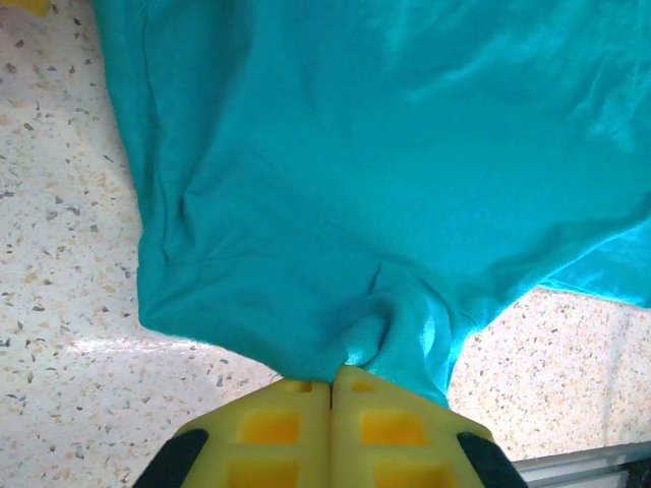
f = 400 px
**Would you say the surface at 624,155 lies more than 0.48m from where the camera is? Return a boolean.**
false

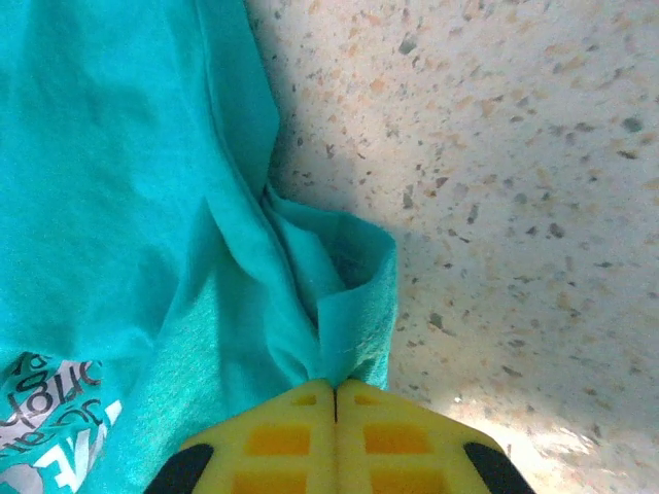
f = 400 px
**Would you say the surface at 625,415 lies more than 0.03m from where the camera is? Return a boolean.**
true

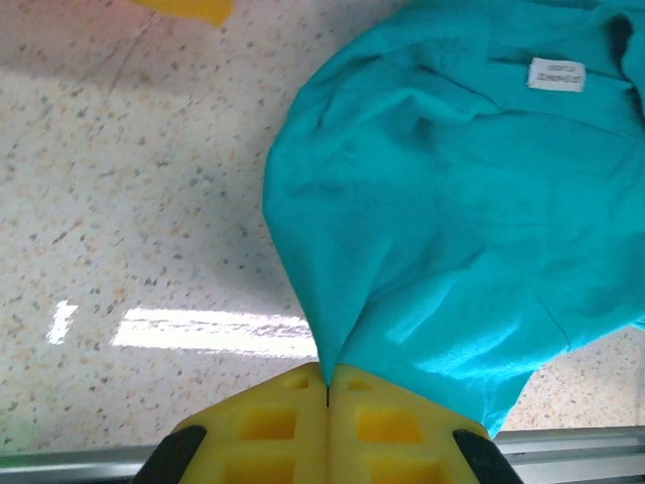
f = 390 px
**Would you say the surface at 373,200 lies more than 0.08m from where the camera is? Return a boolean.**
true

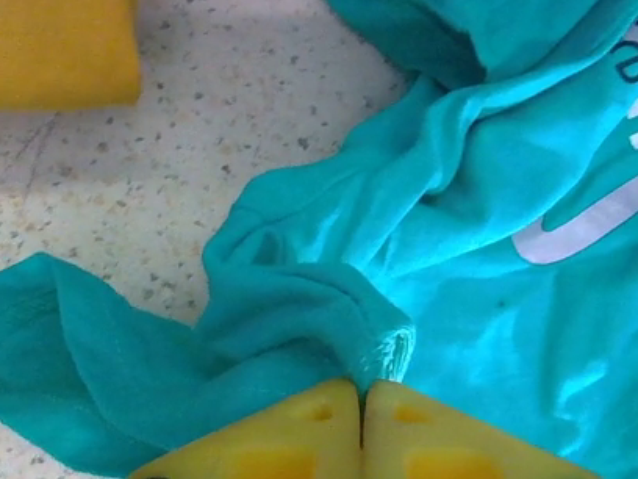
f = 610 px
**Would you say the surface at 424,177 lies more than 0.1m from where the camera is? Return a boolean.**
true

